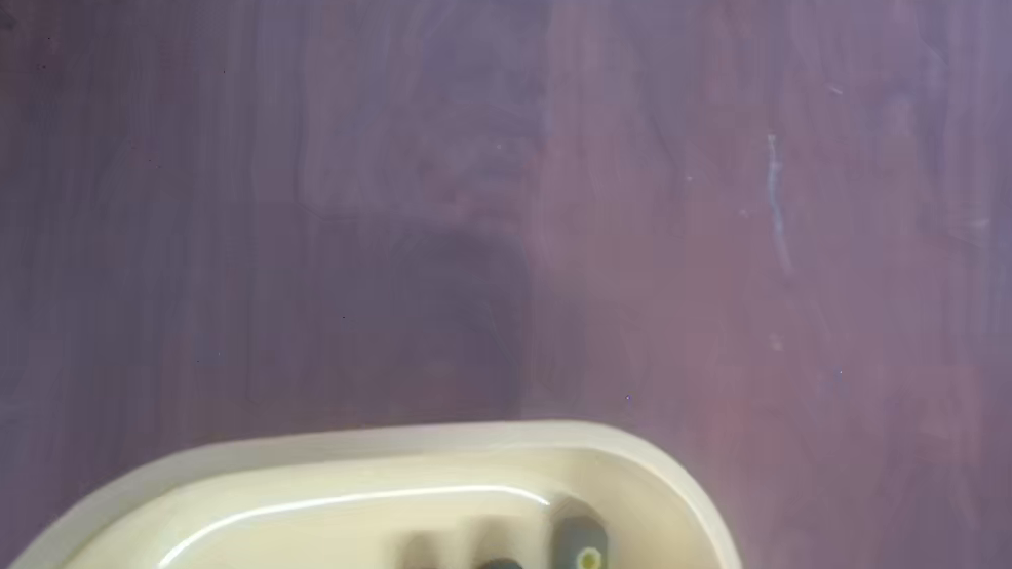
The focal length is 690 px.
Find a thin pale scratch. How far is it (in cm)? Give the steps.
Pixel: (768, 133)
Opposite edges: (768, 133), (785, 272)
Size in pixels = √((785 − 768)² + (272 − 133)²) = 140 px
Actual size ≈ 5.2 cm
Depth = focal length × actual size ÷ size in pixels = 690 × 5.2 ÷ 140 = 25.6 cm
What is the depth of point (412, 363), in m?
0.215
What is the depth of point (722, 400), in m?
0.254
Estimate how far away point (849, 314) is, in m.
0.278
